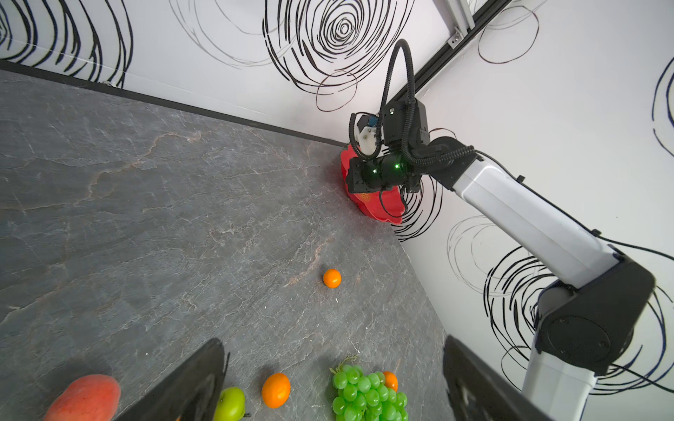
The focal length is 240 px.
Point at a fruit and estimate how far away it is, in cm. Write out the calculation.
Pixel: (277, 385)
Edges: (264, 384), (288, 396)
Span in pixels = sqrt((288 - 264)^2 + (396 - 384)^2) = 27 px
Real span: about 3.3 cm
Depth = focal length * real span / span in pixels = 240 * 3.3 / 27 = 29.3 cm
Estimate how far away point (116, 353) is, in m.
0.23
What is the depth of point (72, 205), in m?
0.26
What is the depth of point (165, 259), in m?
0.29
